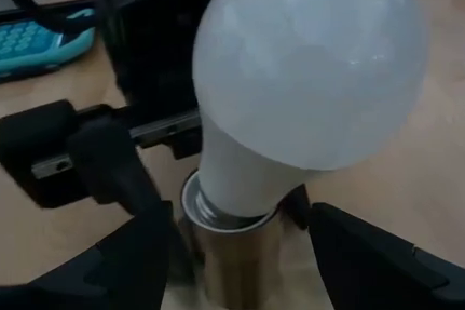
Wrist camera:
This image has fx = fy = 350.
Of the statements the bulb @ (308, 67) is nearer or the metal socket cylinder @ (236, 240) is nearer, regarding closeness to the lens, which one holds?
The bulb is nearer.
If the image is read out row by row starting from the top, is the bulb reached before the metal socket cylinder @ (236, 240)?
Yes.
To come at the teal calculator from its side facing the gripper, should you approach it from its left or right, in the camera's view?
Right.
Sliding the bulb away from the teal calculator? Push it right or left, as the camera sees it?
Right.
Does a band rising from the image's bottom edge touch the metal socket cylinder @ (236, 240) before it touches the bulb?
Yes.
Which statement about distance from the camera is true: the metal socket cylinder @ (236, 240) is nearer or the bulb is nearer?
The bulb is nearer.
